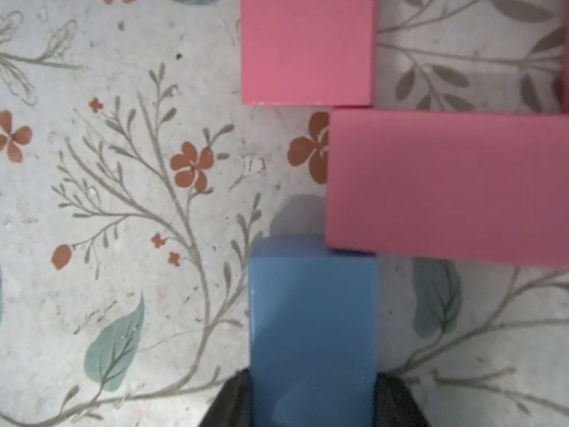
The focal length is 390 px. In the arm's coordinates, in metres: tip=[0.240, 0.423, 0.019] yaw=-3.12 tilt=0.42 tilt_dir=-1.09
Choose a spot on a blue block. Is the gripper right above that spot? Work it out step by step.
Blue block: pixel (314, 305)
Going straight down, the gripper lands at: (320, 399)
Error right in the image ~ 0.001 m
Error up in the image ~ 0.024 m
Image right, in the arm's axes = (cos(yaw), sin(yaw)) = (cos(-3.12), sin(-3.12)) = (-1.000, -0.022)
Image up, in the arm's axes = (-sin(yaw), cos(yaw)) = (0.022, -1.000)
Move = error right * image right + error up * image up = 0.001 * (-1.000, -0.022) + 0.024 * (0.022, -1.000) = (0.000, -0.024) m
Target = tip + move = (0.240, 0.423) + (0.000, -0.024) = (0.240, 0.399) m
Distance to move = sqrt(0.000**2 + (-0.024)**2) = 0.024 m
Lined up (within 0.02 m)? 0.024 >= 0.02, so no
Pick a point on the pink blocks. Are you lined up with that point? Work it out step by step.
Pink blocks: pixel (485, 189)
Going straight down, the gripper lands at: (320, 399)
Error right in the image ~ 0.035 m
Error up in the image ~ 0.049 m
Image right, in the arm's axes = (cos(yaw), sin(yaw)) = (cos(-3.12), sin(-3.12)) = (-1.000, -0.022)
Image up, in the arm's axes = (-sin(yaw), cos(yaw)) = (0.022, -1.000)
Move = error right * image right + error up * image up = 0.035 * (-1.000, -0.022) + 0.049 * (0.022, -1.000) = (-0.034, -0.050) m
Target = tip + move = (0.240, 0.423) + (-0.034, -0.050) = (0.206, 0.373) m
Distance to move = sqrt((-0.034)**2 + (-0.050)**2) = 0.060 m
Lined up (within 0.02 m)? 0.060 >= 0.02, so no
